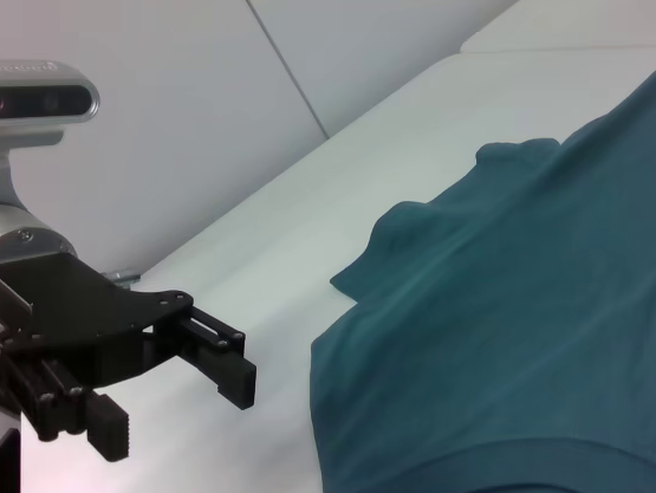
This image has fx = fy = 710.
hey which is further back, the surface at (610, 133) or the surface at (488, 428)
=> surface at (610, 133)
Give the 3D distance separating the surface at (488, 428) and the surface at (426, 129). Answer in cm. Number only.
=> 40.2
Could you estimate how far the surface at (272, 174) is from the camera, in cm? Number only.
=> 84.0
